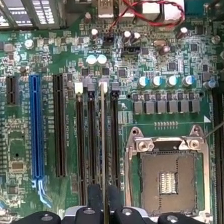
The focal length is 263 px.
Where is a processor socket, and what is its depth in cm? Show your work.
Location: (168, 180)
Endpoints: (124, 175), (209, 174)
Span in the image = √((209 − 124)² + (175 − 174)²) = 85 px
Actual span ≈ 7.8 cm
Distance from the camera = focal length × actual span ÷ span in the image = 263 × 7.8 ÷ 85 = 24.1 cm
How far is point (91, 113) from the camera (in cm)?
23.3
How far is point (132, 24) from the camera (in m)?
0.238
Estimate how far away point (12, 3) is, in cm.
19.0
